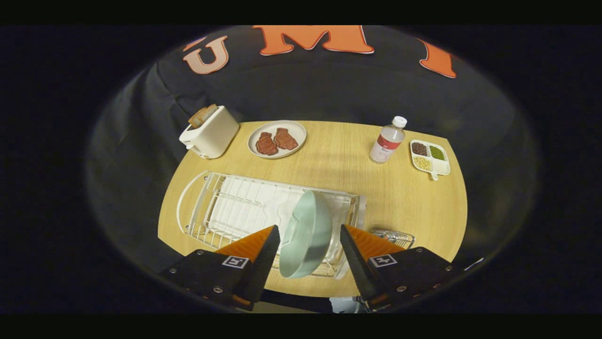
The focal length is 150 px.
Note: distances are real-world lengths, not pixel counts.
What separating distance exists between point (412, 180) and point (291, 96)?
497 mm

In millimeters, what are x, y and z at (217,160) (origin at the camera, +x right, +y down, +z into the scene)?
(-311, -62, 477)

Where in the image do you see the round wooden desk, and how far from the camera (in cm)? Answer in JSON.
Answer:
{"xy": [357, 188], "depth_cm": 37.5}

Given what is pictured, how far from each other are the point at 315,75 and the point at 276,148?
296 mm

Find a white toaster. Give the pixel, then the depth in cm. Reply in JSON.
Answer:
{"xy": [210, 133], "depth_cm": 39.8}

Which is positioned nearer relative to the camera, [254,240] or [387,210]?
[254,240]

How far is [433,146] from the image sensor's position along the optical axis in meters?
0.39

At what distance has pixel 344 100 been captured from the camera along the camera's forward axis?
1.463 feet

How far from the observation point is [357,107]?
0.46 metres

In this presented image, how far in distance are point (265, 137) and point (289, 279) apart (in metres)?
0.48

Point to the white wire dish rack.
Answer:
(244, 212)

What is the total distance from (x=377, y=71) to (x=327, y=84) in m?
0.17

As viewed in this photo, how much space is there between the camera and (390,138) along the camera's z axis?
0.967 ft

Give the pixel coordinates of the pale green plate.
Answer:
(306, 234)

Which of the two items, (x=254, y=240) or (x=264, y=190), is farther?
(x=264, y=190)

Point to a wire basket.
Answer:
(395, 237)

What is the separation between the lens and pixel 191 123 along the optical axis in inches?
14.42

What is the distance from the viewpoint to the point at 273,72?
1.260ft

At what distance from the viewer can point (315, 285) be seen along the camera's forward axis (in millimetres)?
272

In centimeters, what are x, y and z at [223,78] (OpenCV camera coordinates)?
(-31.3, -42.2, 40.9)

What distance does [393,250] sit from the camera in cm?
8.6
